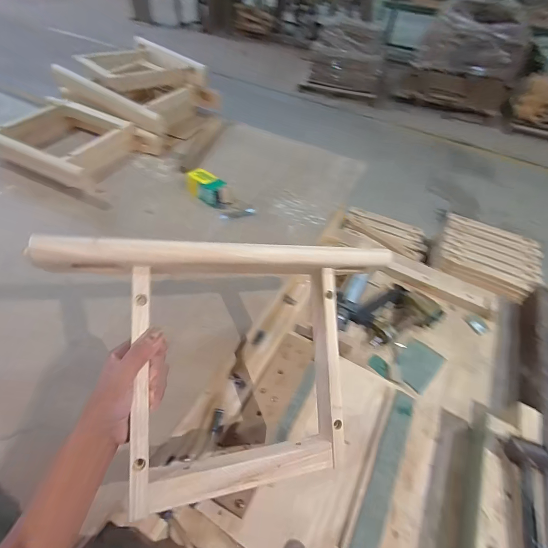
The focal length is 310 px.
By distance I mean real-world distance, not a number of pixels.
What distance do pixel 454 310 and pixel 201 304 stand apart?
2.392 feet

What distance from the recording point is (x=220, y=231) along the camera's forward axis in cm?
85.3

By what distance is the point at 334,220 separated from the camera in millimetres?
1004

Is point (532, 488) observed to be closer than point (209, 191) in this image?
Yes

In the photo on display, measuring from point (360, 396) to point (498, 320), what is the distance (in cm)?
51.6

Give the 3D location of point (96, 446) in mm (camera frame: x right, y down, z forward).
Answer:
(-202, 197, 351)

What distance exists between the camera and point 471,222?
1.846 metres

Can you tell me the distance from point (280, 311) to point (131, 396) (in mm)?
441

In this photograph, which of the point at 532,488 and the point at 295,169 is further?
the point at 295,169

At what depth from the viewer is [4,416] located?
1.747ft

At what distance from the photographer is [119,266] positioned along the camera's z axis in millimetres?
378

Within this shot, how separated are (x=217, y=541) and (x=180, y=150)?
3.624 feet

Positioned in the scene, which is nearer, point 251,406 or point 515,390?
point 251,406

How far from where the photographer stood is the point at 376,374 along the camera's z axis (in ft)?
2.458

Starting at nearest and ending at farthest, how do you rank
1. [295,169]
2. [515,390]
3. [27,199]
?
[515,390], [27,199], [295,169]

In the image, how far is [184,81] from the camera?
1.146 meters

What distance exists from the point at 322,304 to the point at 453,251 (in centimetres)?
150.9

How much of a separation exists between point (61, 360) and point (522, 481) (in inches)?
35.23

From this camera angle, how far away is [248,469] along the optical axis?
0.405 m

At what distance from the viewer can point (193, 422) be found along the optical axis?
0.579m

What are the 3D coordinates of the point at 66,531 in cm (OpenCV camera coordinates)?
(-22.4, 27.8, 33.2)

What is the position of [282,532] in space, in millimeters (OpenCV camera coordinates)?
(17, 477, 568)

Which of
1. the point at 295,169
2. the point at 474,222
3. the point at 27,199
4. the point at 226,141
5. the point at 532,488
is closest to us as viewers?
the point at 532,488
